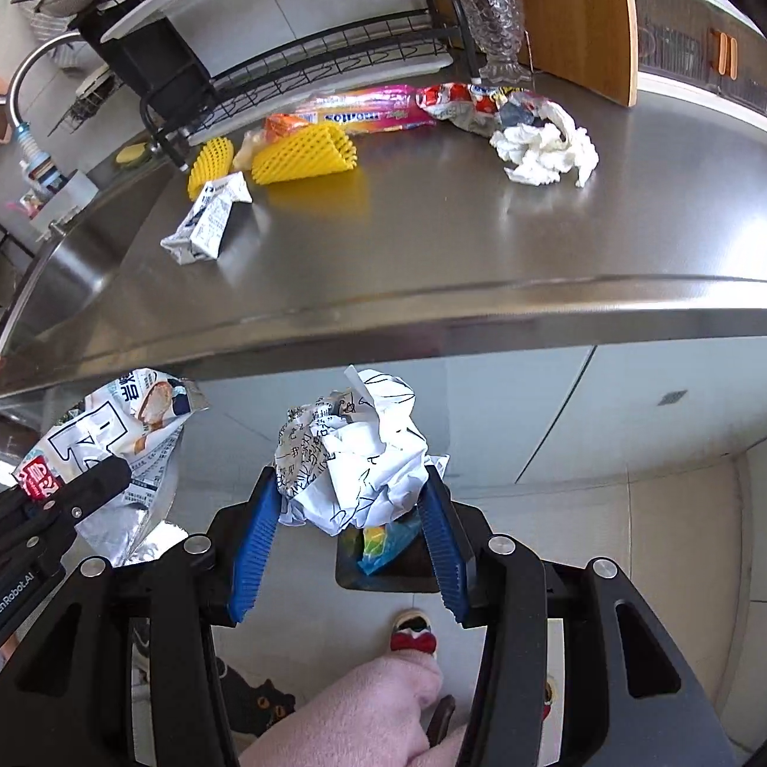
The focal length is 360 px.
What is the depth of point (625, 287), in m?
0.146
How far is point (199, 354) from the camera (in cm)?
22.8
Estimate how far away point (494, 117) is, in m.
0.200
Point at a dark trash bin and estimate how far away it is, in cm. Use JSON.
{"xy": [388, 561], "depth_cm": 68.9}
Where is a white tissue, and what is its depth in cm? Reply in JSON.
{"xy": [544, 148], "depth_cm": 17.7}
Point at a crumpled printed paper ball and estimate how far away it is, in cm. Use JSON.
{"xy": [353, 461], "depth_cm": 10.2}
